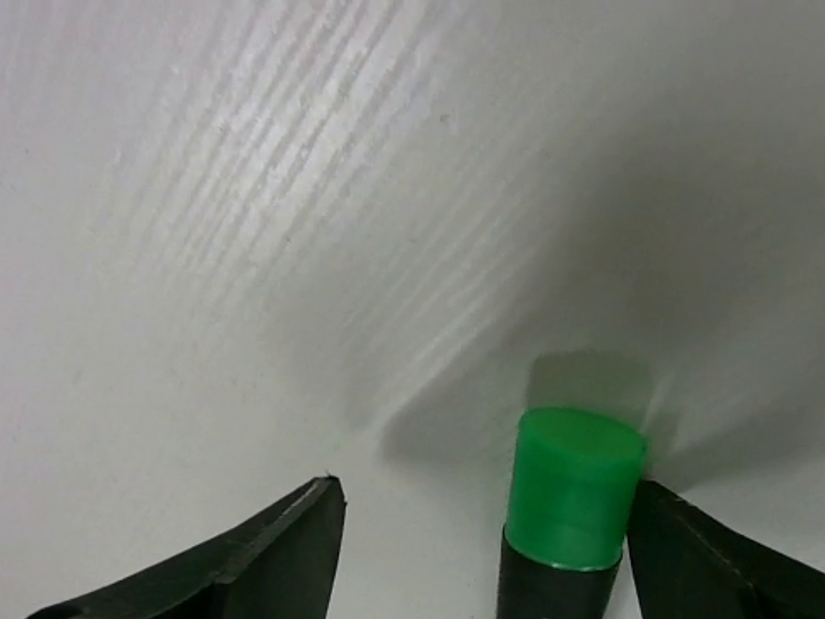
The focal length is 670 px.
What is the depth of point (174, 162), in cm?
13.2
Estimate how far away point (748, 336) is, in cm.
12.3
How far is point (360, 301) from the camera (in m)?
0.139
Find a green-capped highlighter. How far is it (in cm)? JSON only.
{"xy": [579, 459], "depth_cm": 12.4}
